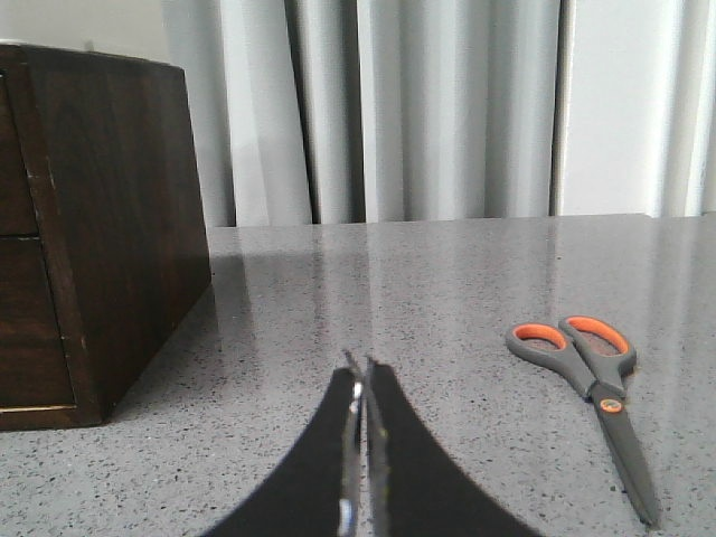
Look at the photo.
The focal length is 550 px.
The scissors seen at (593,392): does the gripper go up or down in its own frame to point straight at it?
You'd move down.
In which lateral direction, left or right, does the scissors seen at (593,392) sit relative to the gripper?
I'd say right.
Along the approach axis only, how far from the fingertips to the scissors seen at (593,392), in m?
Close to 0.168 meters.
